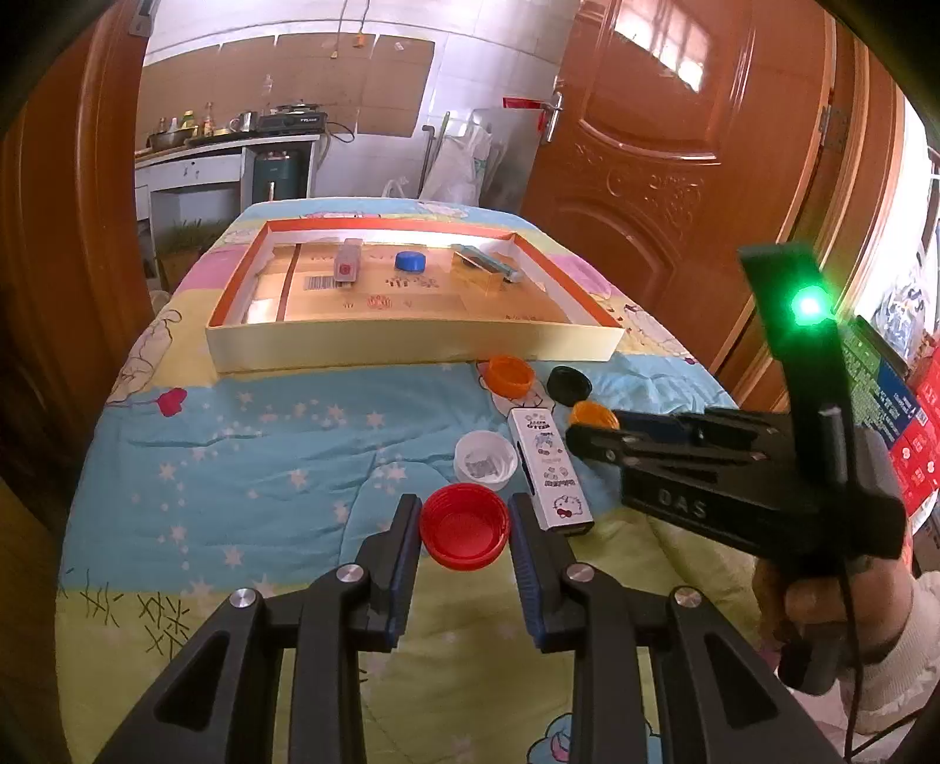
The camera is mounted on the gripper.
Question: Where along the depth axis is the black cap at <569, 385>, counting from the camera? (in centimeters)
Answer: 23.3

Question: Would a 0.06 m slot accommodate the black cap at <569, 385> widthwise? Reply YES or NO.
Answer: YES

